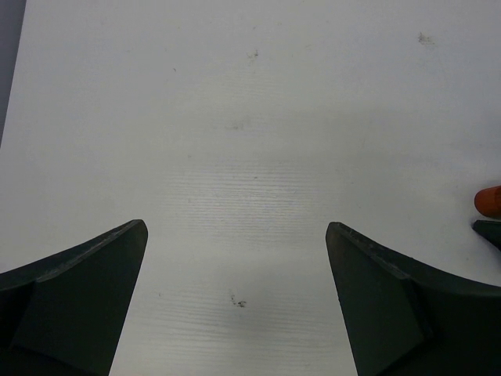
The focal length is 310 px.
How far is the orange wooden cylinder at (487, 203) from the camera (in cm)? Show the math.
True size ~ 2.7 cm
Edge pixels: (487, 189), (487, 216)
Size in pixels = 216 - 189 = 27 px
Depth = focal length * true size / size in pixels = 310 * 2.7 / 27 = 31.0 cm
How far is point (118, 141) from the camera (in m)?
0.337
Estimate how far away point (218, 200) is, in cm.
32.2
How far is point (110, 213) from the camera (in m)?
0.325
